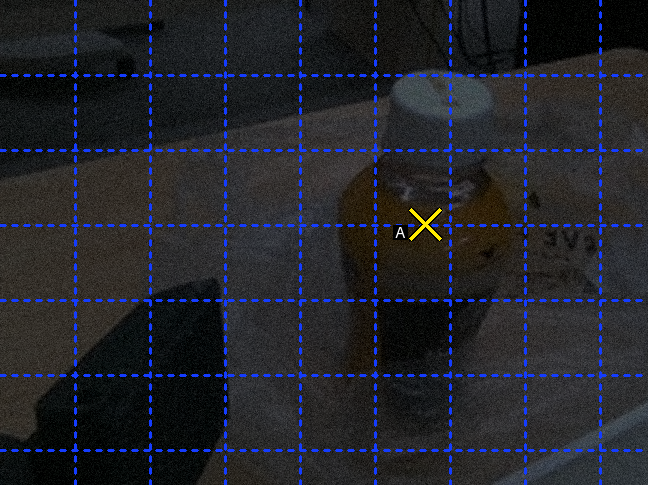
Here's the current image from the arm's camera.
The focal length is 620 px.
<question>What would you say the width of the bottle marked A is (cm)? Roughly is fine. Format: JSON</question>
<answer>{"result_cm": 5}</answer>
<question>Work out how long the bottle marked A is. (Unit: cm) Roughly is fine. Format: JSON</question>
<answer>{"result_cm": 9}</answer>
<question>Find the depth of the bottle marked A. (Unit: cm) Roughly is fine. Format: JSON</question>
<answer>{"result_cm": 18}</answer>
